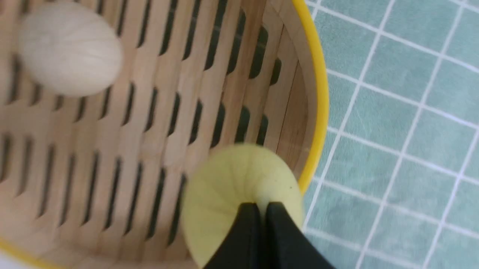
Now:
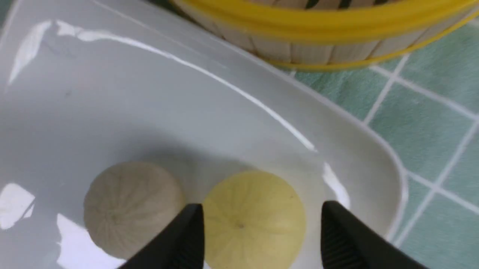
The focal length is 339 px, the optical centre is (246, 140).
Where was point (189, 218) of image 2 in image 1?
on the gripper
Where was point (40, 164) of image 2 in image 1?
out of view
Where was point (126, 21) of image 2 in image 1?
out of view
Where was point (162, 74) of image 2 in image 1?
out of view
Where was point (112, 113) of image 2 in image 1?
out of view
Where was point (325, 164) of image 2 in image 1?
out of view
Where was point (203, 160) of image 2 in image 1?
out of view
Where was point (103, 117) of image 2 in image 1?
out of view
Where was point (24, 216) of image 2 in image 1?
out of view
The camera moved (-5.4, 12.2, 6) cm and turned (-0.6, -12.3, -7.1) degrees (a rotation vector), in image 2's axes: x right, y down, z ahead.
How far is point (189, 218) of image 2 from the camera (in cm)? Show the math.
In image 1: it moves with the camera, so can't triangulate
Depth by eye ≈ 10.1 cm
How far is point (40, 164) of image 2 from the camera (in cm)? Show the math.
In image 1: out of view, so can't triangulate
Depth by eye ≈ 21.5 cm
